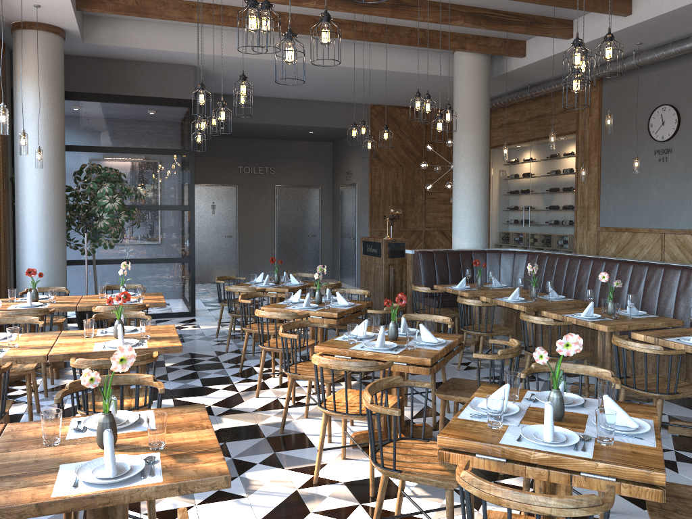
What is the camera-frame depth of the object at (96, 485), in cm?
213.8
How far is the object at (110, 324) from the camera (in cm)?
470.6
